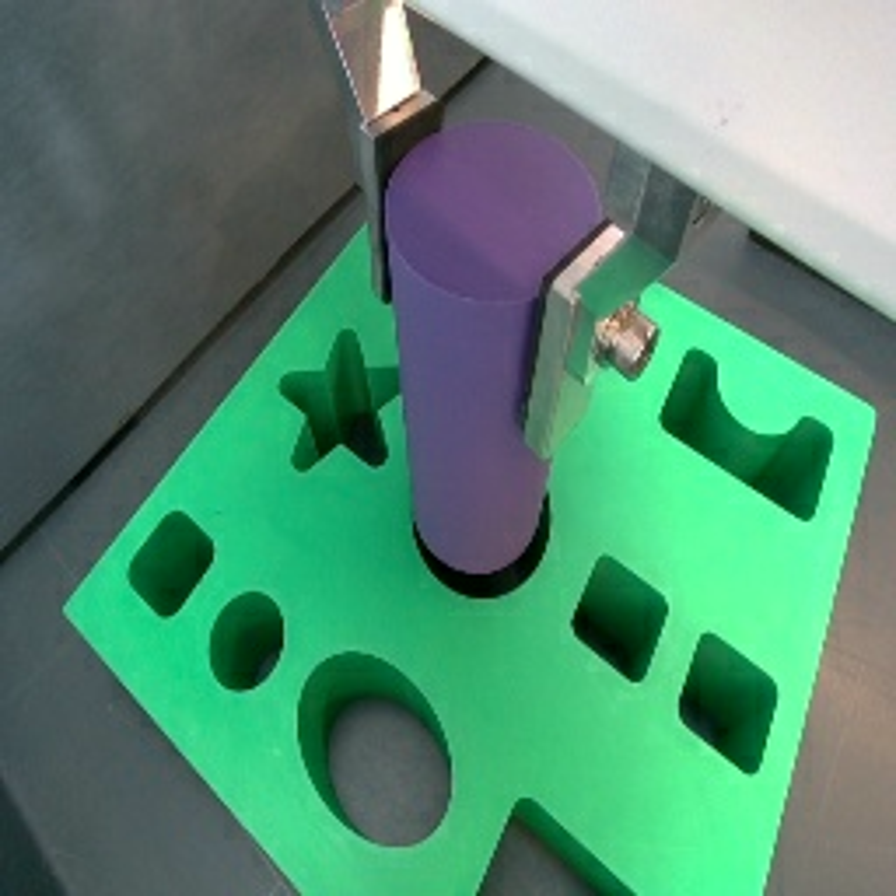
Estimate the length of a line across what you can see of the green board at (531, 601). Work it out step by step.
Real size ≈ 24.7 cm
Endpoints: (141, 510), (816, 668)
Apparent size = √((816 − 141)² + (668 − 510)²) = 693 px
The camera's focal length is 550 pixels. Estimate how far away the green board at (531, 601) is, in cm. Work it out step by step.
Distance from the camera = focal length × real size / apparent size = 550 × 24.7 / 693 = 19.6 cm
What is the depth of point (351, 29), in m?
0.126
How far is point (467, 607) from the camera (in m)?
0.194
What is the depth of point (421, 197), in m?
0.136
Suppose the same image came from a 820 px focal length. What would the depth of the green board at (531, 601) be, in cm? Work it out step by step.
Distance from the camera = focal length × real size / apparent size = 820 × 24.7 / 693 = 29.2 cm
